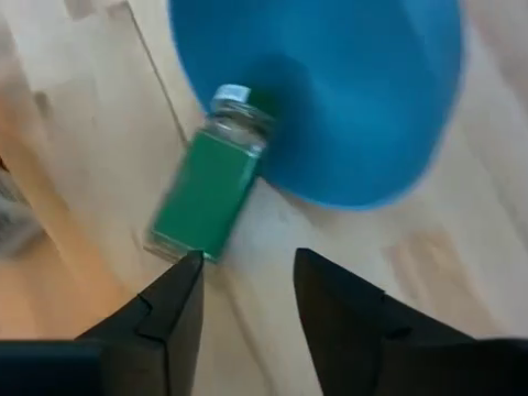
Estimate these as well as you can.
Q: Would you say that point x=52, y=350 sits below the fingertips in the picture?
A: yes
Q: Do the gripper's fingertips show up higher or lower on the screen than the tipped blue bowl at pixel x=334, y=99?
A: lower
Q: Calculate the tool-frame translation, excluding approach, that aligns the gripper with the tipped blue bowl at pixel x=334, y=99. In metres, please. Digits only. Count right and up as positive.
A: (0.063, 0.040)
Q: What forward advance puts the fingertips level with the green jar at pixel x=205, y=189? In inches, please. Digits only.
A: 3.4
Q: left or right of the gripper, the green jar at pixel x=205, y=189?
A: left
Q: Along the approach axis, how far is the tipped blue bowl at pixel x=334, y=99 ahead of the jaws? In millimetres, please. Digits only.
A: 133
